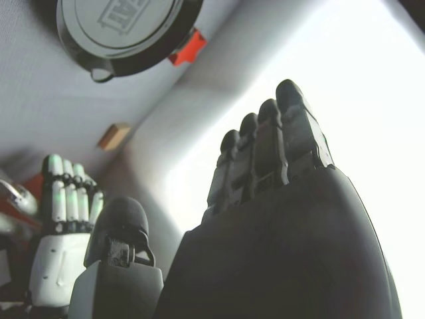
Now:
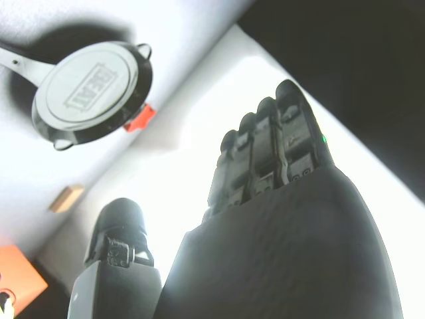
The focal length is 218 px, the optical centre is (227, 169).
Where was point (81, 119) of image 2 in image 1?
[120, 45]
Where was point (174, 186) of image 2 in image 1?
[221, 134]
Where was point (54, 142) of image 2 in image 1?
[91, 72]
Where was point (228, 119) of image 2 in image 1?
[294, 55]
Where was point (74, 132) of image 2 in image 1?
[112, 61]
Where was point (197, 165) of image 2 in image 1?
[249, 111]
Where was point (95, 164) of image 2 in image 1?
[140, 102]
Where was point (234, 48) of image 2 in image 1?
out of view
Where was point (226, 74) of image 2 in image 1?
out of view
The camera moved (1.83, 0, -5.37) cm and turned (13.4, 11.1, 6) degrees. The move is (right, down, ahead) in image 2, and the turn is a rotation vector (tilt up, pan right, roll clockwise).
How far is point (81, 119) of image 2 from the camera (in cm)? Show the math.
Same point in image 1: (120, 45)
Lens distortion: small
With the camera's turn undone = (120, 45) rotated by (-13.4, -11.1, -6) degrees = (65, 109)
Disparity in x = 65 − 81 = -16 px
Pixels from centre = 65 − 227 = -162 px
Depth = (focal length × move right − pixels from centre × move ahead) ÷ disparity = (218 × 1.83 − (-162) × (-5.37)) ÷ (-16) = (398.94 − 869.94) ÷ (-16) = -471 ÷ (-16) = 29.4 cm
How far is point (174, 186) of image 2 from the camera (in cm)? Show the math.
Same point in image 1: (221, 134)
Lens distortion: small
With the camera's turn undone = (221, 134) rotated by (-13.4, -11.1, -6) degrees = (177, 188)
Disparity in x = 177 − 174 = 3 px, too small to triangulate
Estimated depth ≈ 47.6 cm
